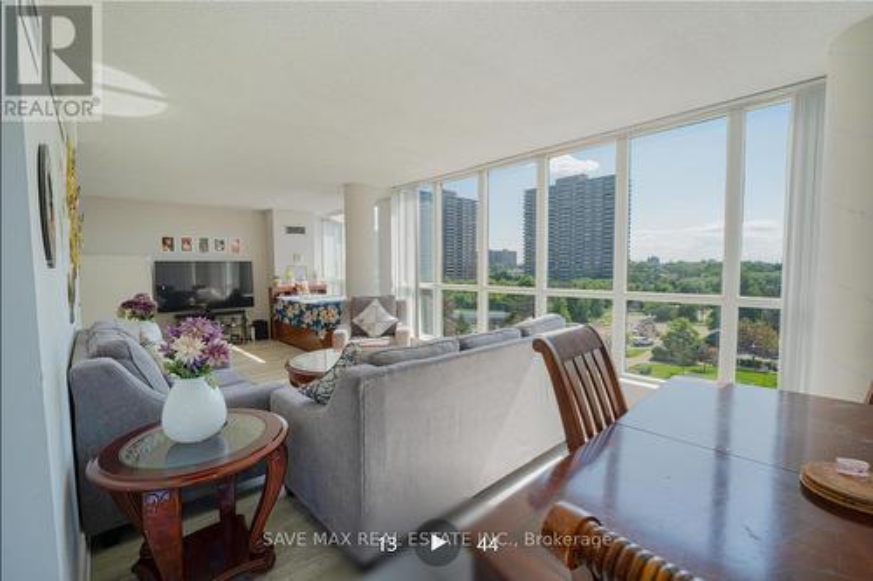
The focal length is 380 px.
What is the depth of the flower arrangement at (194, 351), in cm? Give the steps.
Edge pixels: (160, 347), (229, 347)
True size ~ 27.9 cm
Size in the image = 229 - 160 = 69 px
Depth = focal length * true size / size in the image = 380 * 27.9 / 69 = 153.7 cm
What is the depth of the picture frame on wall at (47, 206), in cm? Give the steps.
Edge pixels: (42, 143), (50, 268)
True size ~ 34.3 cm
Size in the image = sqrt((50 - 42)**2 + (268 - 143)**2) = 125 px
Depth = focal length * true size / size in the image = 380 * 34.3 / 125 = 104.3 cm
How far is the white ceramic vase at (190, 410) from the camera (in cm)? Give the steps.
Edge pixels: (162, 410), (227, 410)
True size ~ 25.8 cm
Size in the image = 227 - 162 = 65 px
Depth = focal length * true size / size in the image = 380 * 25.8 / 65 = 150.8 cm
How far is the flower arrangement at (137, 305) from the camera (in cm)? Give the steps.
Edge pixels: (118, 307), (157, 307)
True size ~ 35.0 cm
Size in the image = 157 - 118 = 39 px
Depth = focal length * true size / size in the image = 380 * 35.0 / 39 = 341.0 cm
